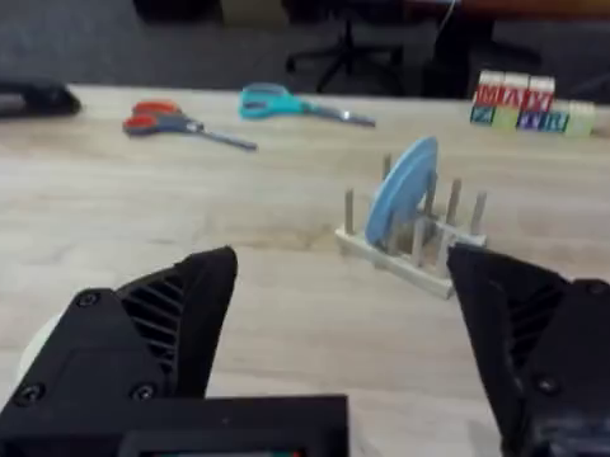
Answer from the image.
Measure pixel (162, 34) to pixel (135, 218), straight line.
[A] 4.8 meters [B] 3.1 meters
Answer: [B] 3.1 meters
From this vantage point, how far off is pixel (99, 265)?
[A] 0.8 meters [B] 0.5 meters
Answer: [B] 0.5 meters
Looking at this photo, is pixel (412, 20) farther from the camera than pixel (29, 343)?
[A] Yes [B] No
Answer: [A] Yes
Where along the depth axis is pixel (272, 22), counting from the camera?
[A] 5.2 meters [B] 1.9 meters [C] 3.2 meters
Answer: [C] 3.2 meters
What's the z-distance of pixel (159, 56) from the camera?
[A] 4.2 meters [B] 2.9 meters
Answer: [B] 2.9 meters
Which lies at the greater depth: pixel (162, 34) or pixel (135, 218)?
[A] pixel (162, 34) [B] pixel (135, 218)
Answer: [A] pixel (162, 34)
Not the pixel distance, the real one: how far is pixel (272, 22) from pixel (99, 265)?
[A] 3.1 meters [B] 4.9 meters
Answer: [A] 3.1 meters
